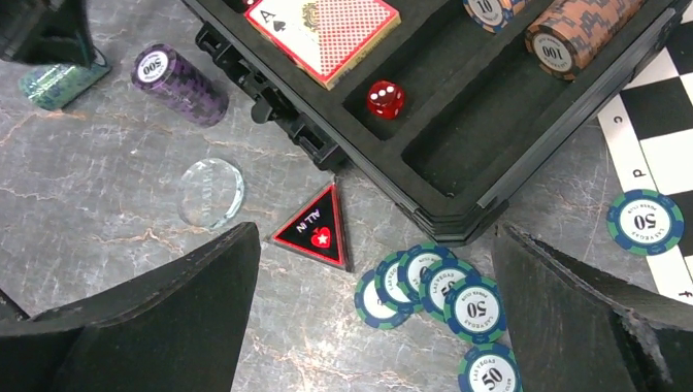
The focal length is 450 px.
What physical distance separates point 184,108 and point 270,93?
95 mm

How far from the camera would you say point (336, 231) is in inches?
12.29

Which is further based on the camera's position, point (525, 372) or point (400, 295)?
point (400, 295)

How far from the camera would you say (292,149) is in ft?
1.157

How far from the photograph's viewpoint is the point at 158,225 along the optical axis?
377 millimetres

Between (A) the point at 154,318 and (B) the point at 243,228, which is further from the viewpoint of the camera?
(B) the point at 243,228

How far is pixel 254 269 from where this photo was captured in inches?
5.73

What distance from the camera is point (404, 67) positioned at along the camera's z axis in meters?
0.286

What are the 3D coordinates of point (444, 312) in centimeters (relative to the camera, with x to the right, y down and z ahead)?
(6.0, 7.0, 26.8)

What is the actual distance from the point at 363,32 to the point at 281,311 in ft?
0.640

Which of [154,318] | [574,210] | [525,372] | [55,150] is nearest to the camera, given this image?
[154,318]

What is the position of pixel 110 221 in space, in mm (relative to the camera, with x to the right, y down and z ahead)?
(-200, 21, 396)

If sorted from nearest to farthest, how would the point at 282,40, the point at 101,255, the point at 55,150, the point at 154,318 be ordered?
the point at 154,318, the point at 282,40, the point at 101,255, the point at 55,150

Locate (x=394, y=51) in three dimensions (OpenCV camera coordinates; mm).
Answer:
(30, -89, 270)

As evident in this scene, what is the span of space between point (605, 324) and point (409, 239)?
0.227m

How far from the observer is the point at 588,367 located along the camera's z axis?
0.079m

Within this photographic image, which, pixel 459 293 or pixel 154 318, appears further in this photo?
pixel 459 293

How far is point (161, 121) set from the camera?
0.409 m

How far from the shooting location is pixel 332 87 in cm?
27.4

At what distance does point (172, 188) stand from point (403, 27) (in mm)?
233

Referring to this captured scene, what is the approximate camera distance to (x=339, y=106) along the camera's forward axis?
10.61 inches

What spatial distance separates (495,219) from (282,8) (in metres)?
0.196

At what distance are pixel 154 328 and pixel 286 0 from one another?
268 mm
